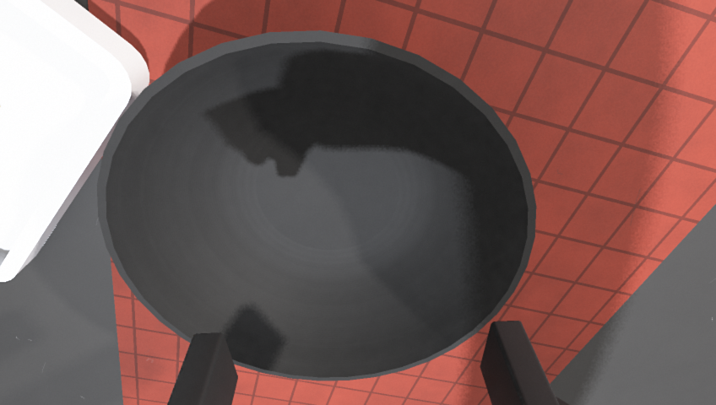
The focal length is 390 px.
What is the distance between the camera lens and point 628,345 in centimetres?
26.5

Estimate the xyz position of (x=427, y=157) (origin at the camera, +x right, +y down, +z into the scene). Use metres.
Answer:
(0.031, -0.020, 0.176)

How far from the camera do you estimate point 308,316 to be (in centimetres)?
21.3

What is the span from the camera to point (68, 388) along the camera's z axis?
29.4 cm

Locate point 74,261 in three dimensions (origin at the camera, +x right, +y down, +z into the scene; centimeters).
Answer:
(-16.3, 3.4, 22.6)

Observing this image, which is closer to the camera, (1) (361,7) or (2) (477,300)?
(1) (361,7)

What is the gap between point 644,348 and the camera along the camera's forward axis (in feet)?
0.873

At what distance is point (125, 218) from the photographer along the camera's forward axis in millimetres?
155

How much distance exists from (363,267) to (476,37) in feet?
0.412

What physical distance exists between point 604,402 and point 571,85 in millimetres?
262

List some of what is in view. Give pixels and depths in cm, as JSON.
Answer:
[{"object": "bowl", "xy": [317, 204], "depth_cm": 19.8}]

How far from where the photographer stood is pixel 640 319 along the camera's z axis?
0.822 ft

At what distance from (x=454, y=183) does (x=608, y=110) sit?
0.076 metres

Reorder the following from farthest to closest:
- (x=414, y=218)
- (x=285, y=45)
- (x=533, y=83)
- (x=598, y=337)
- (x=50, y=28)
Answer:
1. (x=598, y=337)
2. (x=414, y=218)
3. (x=533, y=83)
4. (x=50, y=28)
5. (x=285, y=45)

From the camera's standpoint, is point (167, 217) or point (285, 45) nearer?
point (285, 45)

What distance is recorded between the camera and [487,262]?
175 millimetres

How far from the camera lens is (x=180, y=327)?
181mm

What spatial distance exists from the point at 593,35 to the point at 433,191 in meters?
0.090
